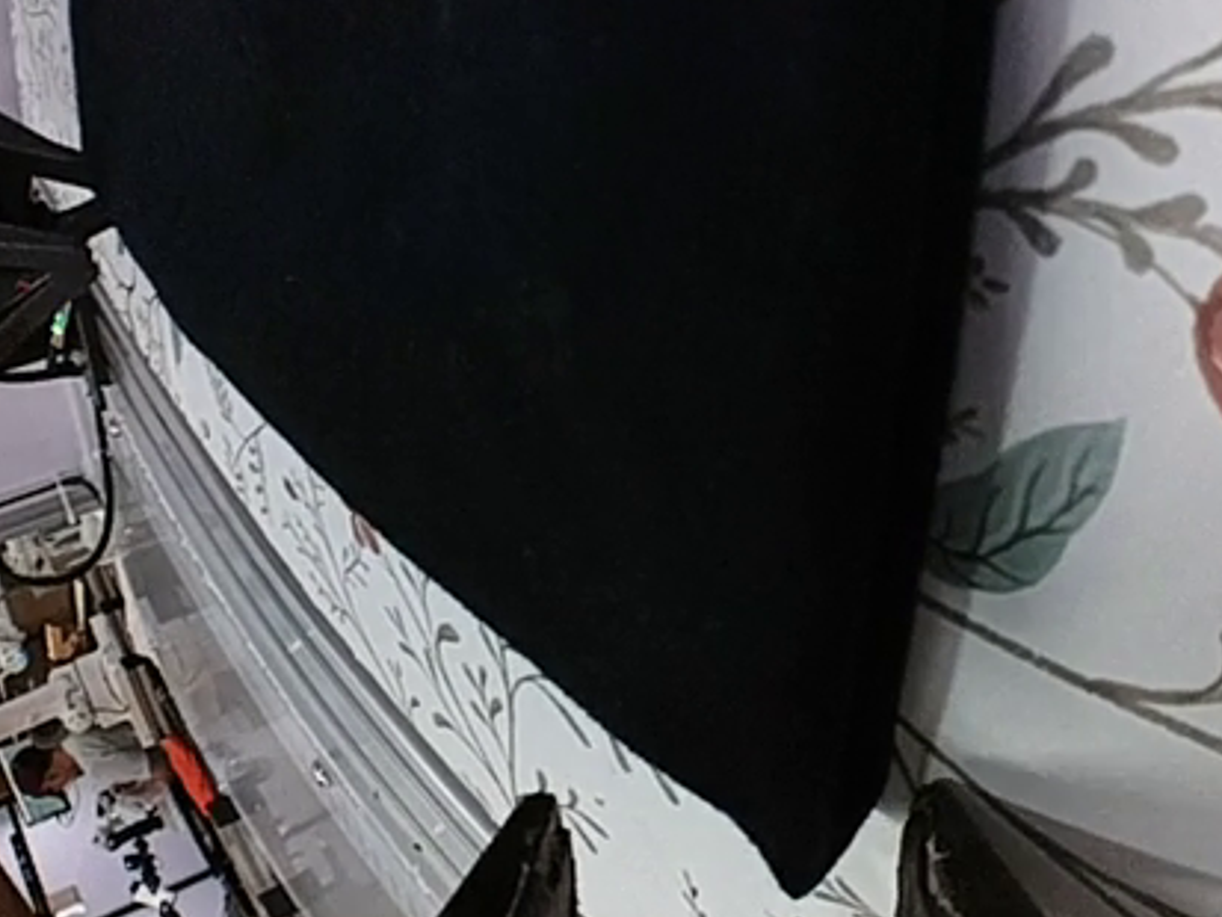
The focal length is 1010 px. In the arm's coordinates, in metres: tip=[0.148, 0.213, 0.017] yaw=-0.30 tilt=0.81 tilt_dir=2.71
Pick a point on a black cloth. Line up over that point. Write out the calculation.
Black cloth: pixel (528, 34)
Spot straight below the gripper: (806, 780)
Error right in the image ≈ -0.038 m
Error up in the image ≈ 0.074 m
Image right, in the arm's axes = (cos(yaw), sin(yaw)) = (cos(-0.30), sin(-0.30)) = (0.955, -0.296)
Image up, in the arm's axes = (-sin(yaw), cos(yaw)) = (0.296, 0.955)
Move = error right * image right + error up * image up = -0.038 * (0.955, -0.296) + 0.074 * (0.296, 0.955) = (-0.014, 0.082) m
New position = tip + move = (0.148, 0.213) + (-0.014, 0.082) = (0.134, 0.295) m
Length of the move = sqrt((-0.014)^2 + 0.082^2) = 0.083 m
Lined up before the move (within 0.02 m)? 0.083 >= 0.02, so no
